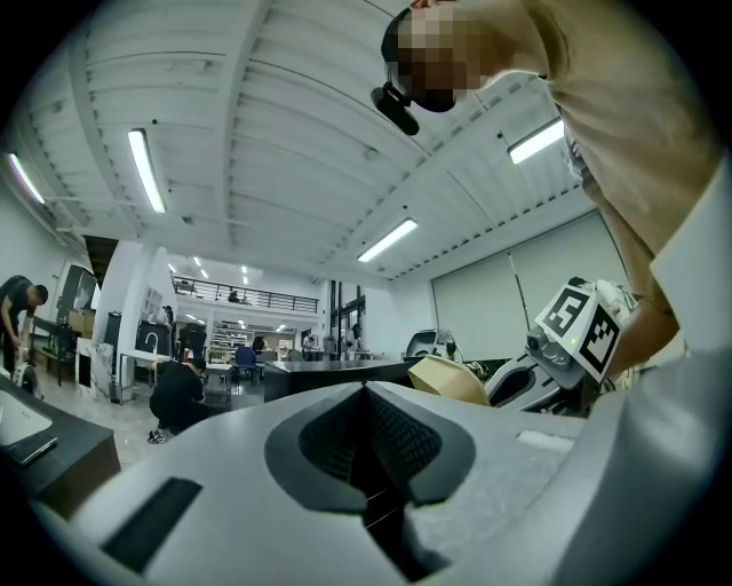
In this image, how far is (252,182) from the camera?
5.277 feet

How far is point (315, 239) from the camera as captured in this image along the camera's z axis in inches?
111.24

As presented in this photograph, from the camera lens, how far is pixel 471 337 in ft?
9.618

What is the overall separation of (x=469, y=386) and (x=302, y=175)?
87.39 inches

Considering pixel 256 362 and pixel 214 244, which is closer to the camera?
pixel 214 244

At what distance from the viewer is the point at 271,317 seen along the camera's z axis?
4.419 metres

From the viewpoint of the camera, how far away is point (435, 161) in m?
1.420

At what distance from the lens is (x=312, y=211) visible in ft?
7.182

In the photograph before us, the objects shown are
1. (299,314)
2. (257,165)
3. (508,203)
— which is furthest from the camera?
(299,314)

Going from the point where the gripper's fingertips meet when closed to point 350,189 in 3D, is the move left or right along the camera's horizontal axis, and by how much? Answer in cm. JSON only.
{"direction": "left", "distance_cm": 18.4}

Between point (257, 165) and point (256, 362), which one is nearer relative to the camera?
point (257, 165)

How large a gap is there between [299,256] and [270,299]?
1.881m

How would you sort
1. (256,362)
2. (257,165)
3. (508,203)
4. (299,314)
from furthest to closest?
(299,314) > (256,362) > (508,203) > (257,165)

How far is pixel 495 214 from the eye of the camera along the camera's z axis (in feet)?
7.178

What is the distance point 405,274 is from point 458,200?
2.299m

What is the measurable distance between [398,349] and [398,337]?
30.7cm

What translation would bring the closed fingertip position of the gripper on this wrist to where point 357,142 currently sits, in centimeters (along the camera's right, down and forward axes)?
(-8.2, -151.1, 122.3)

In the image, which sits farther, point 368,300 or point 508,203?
point 368,300

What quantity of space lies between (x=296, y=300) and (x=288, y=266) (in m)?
1.718

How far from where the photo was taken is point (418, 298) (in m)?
3.838

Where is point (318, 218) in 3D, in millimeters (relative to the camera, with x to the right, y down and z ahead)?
(-674, -1114, 2332)

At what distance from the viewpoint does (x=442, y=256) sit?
11.118 feet

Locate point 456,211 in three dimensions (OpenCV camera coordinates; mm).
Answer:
(1335, -1222, 2200)

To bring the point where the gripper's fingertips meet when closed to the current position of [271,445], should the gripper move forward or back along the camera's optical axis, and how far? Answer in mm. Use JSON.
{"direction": "back", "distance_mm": 60}

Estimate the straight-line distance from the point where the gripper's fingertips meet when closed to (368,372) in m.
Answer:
0.242

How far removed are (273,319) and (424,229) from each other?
4.368 m

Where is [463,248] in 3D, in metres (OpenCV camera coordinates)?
(1.898, -0.888, 3.008)
